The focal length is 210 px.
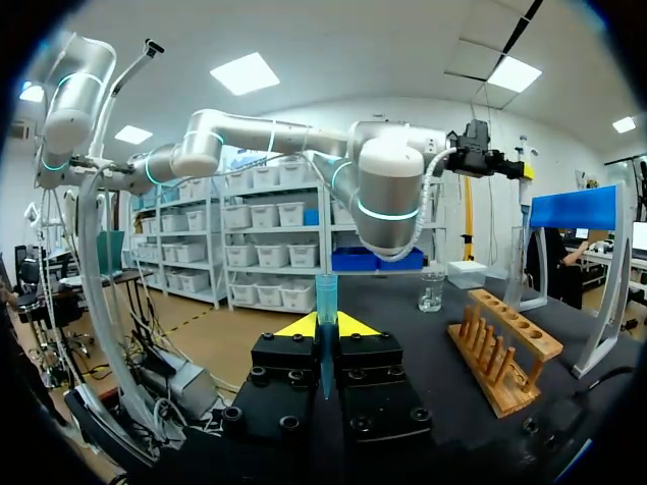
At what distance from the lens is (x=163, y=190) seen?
2.63m

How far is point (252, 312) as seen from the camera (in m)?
2.29

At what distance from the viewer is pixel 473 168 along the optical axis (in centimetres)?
30.0

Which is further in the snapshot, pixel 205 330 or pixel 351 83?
pixel 351 83

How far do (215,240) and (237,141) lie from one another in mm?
2335

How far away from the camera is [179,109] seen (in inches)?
81.46

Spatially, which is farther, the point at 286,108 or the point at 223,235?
the point at 286,108

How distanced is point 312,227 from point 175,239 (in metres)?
2.42

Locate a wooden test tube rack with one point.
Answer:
[504,347]

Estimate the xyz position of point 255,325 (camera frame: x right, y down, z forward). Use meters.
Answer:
(-0.680, 0.828, 1.956)

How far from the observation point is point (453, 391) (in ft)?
0.61

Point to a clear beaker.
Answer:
(431,288)

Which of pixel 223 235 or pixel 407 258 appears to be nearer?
pixel 407 258

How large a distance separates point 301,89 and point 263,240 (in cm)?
198.4

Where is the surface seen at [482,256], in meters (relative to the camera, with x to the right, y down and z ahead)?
(1.925, 0.184, 2.091)

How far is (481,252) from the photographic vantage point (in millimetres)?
2091

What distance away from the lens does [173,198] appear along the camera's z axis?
2.73 metres

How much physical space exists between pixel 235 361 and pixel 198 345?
1.447ft

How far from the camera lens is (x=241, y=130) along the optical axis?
51.4 cm
